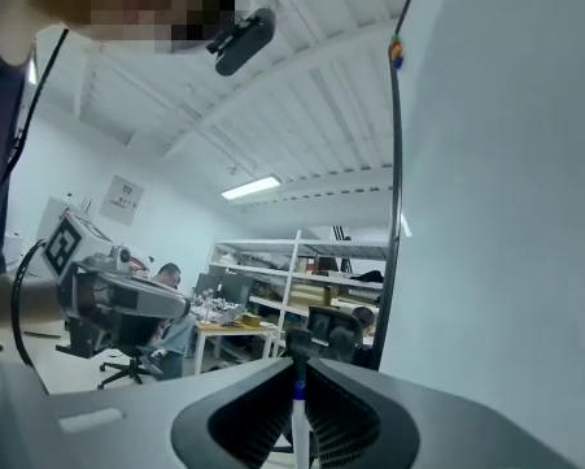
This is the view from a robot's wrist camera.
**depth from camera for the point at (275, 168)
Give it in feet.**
approximately 9 feet

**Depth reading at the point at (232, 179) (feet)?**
approximately 11 feet

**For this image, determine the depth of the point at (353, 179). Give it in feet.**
approximately 8 feet

